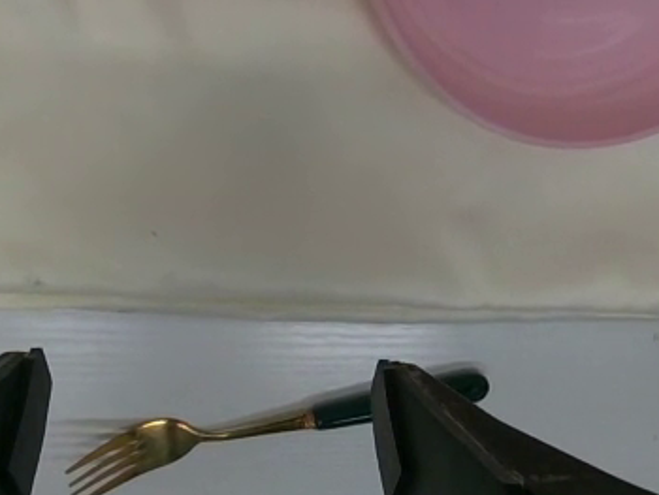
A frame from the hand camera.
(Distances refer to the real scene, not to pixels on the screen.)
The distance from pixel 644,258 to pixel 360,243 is 13.5 centimetres.
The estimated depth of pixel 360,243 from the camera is 29.9 centimetres.
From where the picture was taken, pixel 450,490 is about 10.6 centimetres away.
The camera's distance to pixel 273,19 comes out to 26.1 centimetres.
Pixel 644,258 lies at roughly 34.6 centimetres from the camera.
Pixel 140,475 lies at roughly 31.2 centimetres from the camera.
